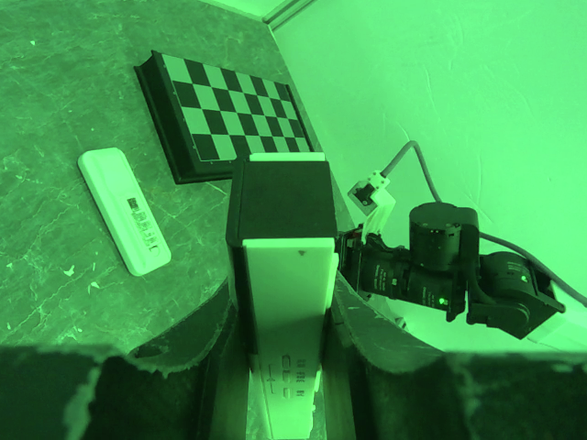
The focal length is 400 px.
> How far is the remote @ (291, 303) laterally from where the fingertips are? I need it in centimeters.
0.2 to the right
